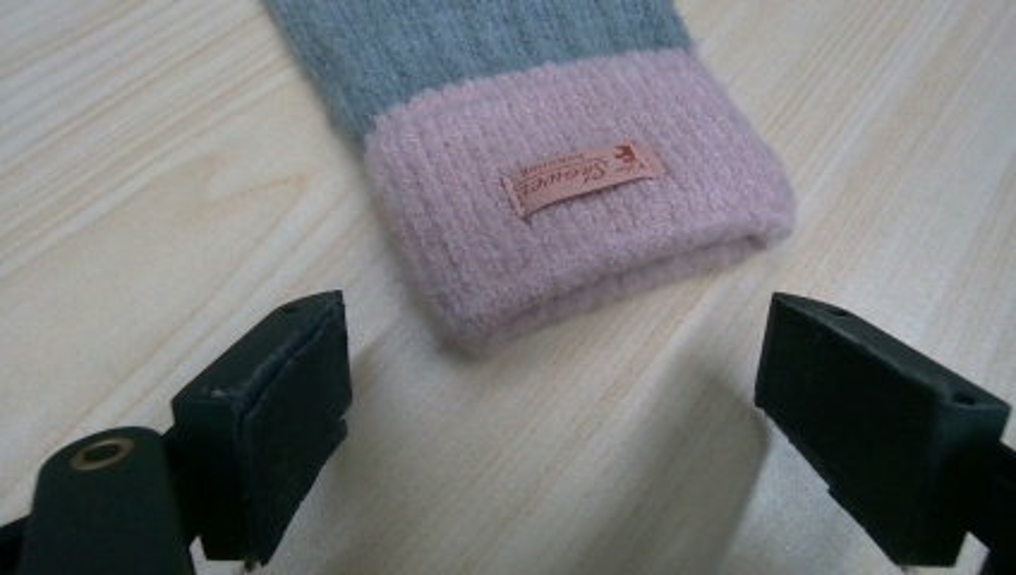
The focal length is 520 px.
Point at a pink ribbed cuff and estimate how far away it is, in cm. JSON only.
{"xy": [513, 271], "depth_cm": 9.7}
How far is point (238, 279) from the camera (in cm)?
11.2
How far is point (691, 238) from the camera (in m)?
0.102
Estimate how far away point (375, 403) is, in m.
0.103
